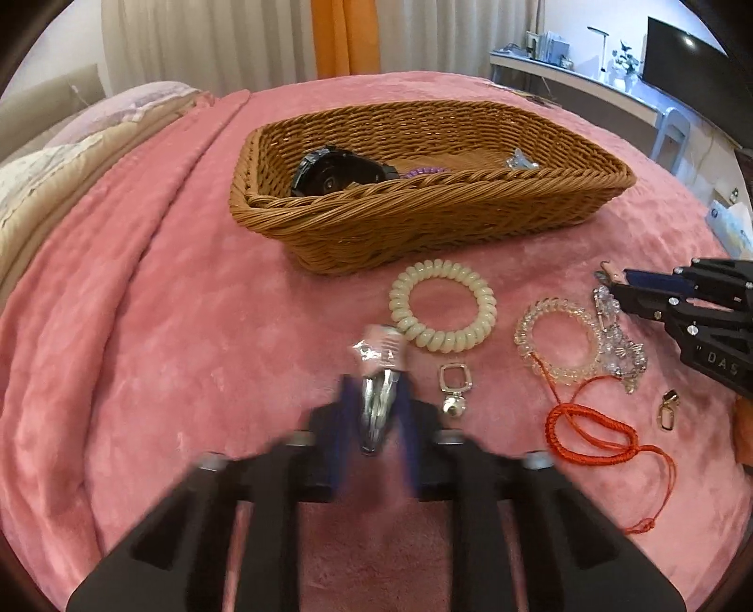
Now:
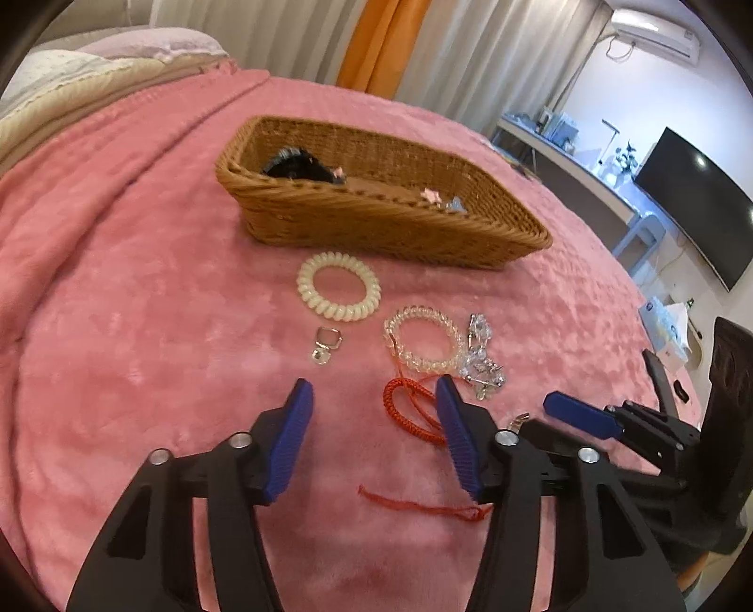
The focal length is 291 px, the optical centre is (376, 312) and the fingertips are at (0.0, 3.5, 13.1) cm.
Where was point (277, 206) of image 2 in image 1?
[336, 231]
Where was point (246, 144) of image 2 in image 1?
[257, 164]
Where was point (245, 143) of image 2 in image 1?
[256, 163]
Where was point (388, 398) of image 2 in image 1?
[551, 437]
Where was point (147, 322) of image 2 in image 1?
[222, 434]
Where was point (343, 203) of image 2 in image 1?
[419, 201]
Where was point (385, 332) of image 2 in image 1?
[519, 348]
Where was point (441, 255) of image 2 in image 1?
[533, 223]
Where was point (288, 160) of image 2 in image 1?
[318, 164]
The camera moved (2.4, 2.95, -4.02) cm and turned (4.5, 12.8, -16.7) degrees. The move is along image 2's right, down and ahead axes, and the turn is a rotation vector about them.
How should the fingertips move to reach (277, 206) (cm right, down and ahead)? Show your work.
Match in image 1: (336, 231)
Lens distortion: too large to triangulate
Depth ≈ 15.1 cm
Right of the camera ≈ -5.6 cm
Down from the camera ≈ -6.0 cm
Offset = (right, down, depth) - fingertips = (-5.6, -6.0, 15.1) - (0.0, 3.5, 13.1) = (-5.6, -9.5, 2.0) cm
Would closing now pinch that exact spot? no
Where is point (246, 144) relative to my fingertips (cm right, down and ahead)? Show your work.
Match in image 1: (257, 164)
Lens distortion: too large to triangulate
Depth ≈ 17.0 cm
Right of the camera ≈ -9.4 cm
Down from the camera ≈ -12.2 cm
Offset = (right, down, depth) - fingertips = (-9.4, -12.2, 17.0) - (0.0, 3.5, 13.1) = (-9.4, -15.7, 3.9) cm
Would closing now pinch that exact spot? no
